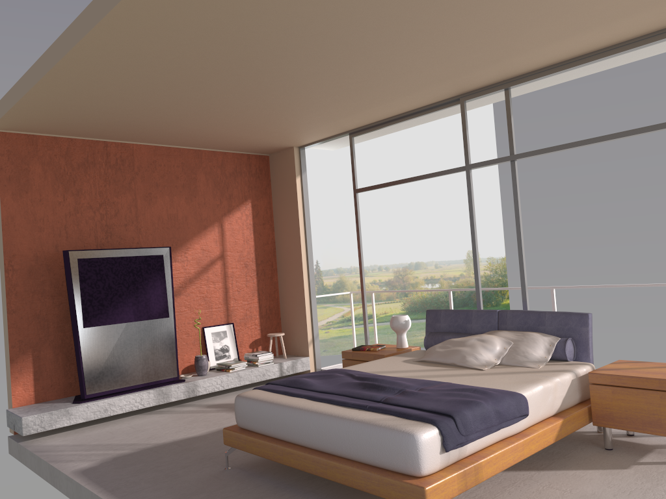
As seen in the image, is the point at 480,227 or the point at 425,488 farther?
the point at 480,227

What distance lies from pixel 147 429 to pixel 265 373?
75.4 inches

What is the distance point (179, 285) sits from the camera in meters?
7.26

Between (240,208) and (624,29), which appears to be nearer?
(624,29)

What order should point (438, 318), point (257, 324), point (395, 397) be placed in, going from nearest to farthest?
point (395, 397) → point (438, 318) → point (257, 324)

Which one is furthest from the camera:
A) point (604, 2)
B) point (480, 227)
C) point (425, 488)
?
point (480, 227)

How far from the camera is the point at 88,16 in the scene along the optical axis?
12.6ft

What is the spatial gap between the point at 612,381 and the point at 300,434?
223 centimetres

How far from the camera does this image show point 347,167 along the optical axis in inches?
985

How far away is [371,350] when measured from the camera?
6.01 meters

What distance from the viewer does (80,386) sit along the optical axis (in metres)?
5.95

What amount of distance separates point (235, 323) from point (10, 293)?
277 centimetres

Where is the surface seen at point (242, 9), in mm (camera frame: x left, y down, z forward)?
(580, -1536, 3686)

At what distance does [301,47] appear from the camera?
14.4 feet

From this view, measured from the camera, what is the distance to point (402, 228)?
2503 cm

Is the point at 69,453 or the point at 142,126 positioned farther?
the point at 142,126

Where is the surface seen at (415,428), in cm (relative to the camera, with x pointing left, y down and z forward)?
(-45, 98, 315)

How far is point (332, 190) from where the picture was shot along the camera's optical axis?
24948 millimetres

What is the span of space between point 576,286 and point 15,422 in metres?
5.76

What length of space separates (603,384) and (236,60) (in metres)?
3.68

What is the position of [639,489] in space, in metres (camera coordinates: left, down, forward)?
(-1.84, 1.44, 3.47)

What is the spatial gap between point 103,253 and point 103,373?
1.28 m

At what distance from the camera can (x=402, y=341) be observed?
6022mm
